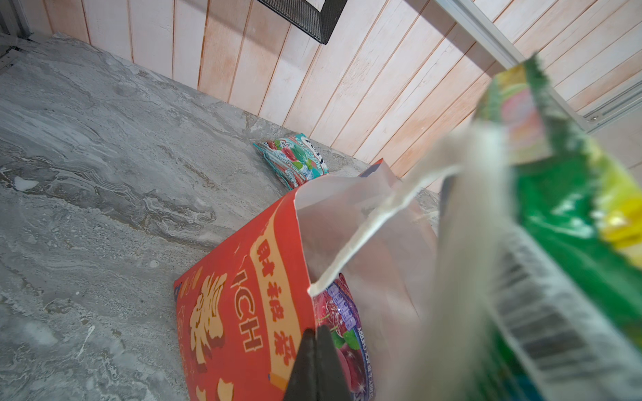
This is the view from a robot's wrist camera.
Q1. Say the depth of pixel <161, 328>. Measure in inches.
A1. 11.0 in

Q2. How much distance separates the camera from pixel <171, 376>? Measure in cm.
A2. 26.2 cm

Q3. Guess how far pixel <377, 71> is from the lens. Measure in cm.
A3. 52.2 cm

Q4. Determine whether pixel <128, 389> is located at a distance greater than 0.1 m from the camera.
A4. yes

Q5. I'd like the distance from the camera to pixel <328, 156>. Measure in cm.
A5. 63.5 cm

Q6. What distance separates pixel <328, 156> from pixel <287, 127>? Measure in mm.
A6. 132 mm

